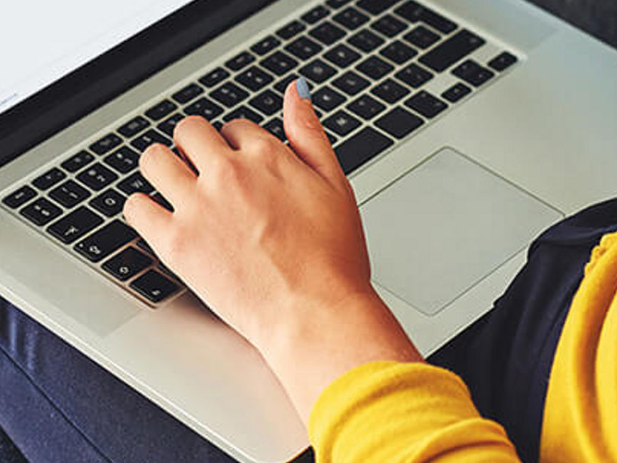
1. How much does the laptop keyboard measure along its longest side? Reply in plain English.
0.25 m.
